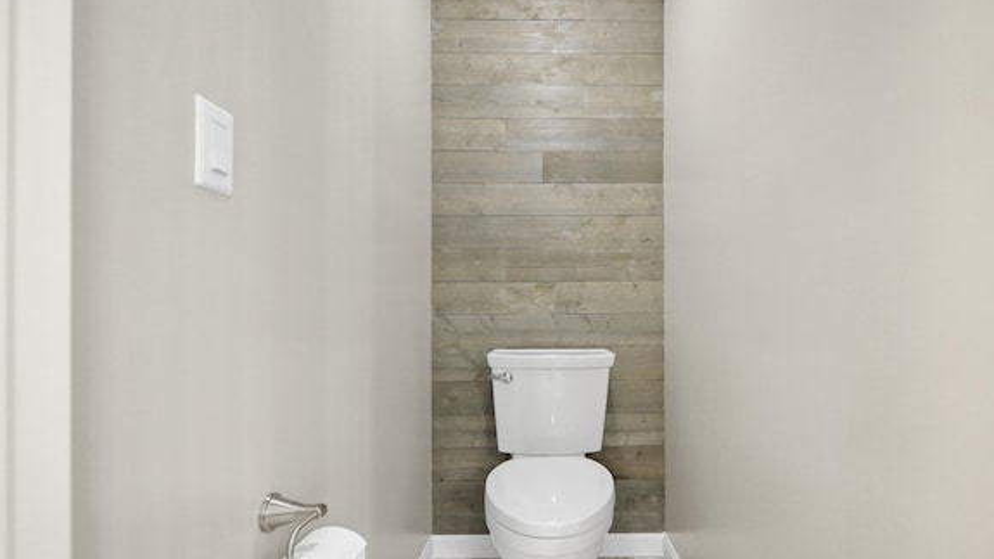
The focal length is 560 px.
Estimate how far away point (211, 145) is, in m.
0.736
